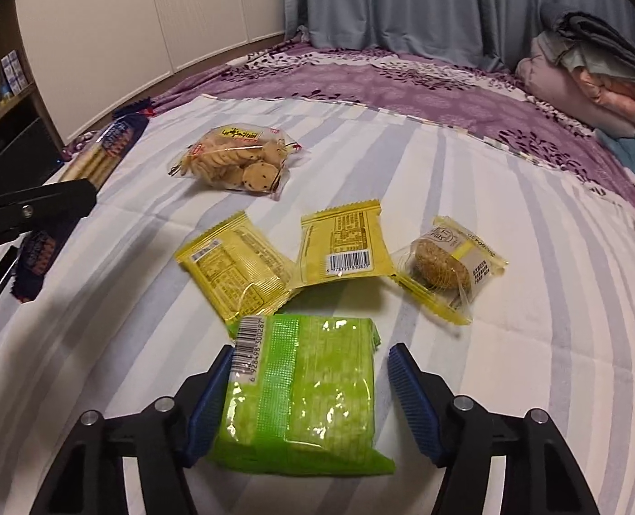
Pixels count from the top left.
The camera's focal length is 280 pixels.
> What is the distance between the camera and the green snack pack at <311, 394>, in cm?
9.1 centimetres
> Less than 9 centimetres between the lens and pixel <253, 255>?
no
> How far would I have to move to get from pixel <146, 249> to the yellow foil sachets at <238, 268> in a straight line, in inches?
3.6 inches
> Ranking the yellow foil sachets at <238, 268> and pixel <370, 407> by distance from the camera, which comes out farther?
the yellow foil sachets at <238, 268>
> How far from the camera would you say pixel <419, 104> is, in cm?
55.3 centimetres
